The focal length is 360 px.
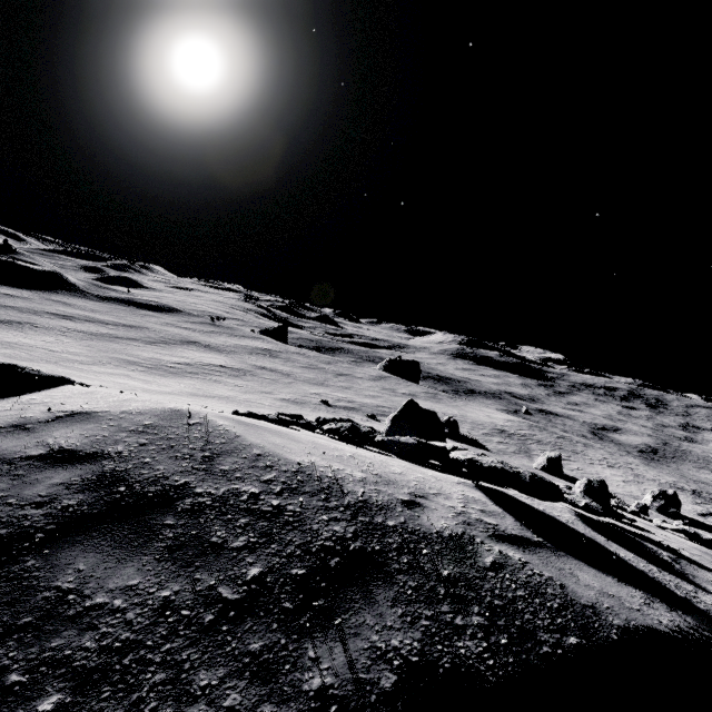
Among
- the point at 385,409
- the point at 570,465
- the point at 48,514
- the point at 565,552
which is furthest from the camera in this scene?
the point at 385,409

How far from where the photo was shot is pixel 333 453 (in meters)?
5.54

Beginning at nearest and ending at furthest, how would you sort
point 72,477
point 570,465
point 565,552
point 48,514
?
1. point 48,514
2. point 72,477
3. point 565,552
4. point 570,465

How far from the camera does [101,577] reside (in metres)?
2.70

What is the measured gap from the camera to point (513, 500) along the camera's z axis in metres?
6.23

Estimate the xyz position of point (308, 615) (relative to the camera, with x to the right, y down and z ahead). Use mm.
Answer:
(-364, 2000, 2740)

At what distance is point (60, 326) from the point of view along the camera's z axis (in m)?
58.8

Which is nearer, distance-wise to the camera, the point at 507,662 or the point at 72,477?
the point at 507,662

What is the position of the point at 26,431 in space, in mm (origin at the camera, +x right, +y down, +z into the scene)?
(-3898, 887, 4207)

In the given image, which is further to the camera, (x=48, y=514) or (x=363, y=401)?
(x=363, y=401)

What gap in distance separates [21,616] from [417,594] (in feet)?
9.43

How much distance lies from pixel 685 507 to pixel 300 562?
4677 centimetres

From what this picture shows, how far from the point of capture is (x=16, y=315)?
59.0m

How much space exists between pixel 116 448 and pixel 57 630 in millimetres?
2171

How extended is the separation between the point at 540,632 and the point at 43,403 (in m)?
6.65

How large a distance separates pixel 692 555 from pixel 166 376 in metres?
43.3

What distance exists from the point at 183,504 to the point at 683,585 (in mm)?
6259

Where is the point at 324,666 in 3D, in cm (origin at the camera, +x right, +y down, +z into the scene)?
(-22, 212, 242)

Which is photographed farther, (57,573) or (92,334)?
(92,334)

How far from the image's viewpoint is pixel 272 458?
461 centimetres

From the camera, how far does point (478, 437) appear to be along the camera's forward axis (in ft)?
152

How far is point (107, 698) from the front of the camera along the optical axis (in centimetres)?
205

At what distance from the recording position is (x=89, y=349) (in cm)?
4581
